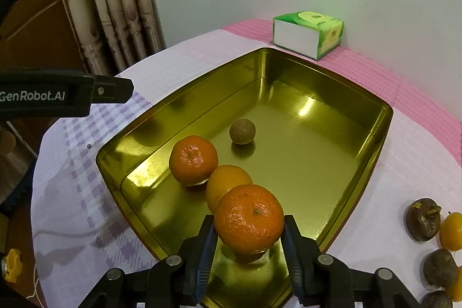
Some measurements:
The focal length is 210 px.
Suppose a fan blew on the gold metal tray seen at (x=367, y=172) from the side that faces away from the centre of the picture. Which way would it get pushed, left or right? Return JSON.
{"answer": "left"}
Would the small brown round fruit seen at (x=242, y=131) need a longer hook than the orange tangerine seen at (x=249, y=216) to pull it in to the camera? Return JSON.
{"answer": "yes"}
